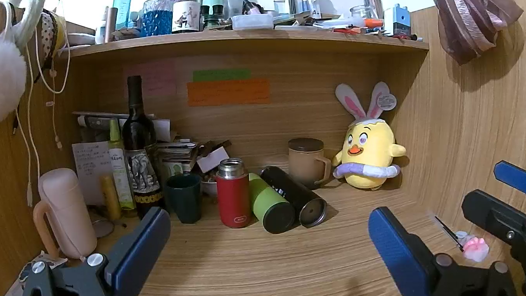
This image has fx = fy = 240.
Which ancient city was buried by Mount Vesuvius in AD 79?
Pompeii was buried by the eruption of Mount Vesuvius in AD 79.
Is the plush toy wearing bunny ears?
Yes, pink and white ones.
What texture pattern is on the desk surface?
Wood grain.
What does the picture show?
A wooden desk nook holding bottles, flasks, mugs and a plush toy, with a cluttered shelf above and dark blue gripper fingers in front.
Let me check the distance from the red flask @ (233, 193) to the yellow plush chick @ (369, 158).
32.3 centimeters
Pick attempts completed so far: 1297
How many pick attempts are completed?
1297 pick attempts have been completed.
Across, is the red flask @ (233, 193) bigger than 2.5 centimeters? Return a boolean.
true
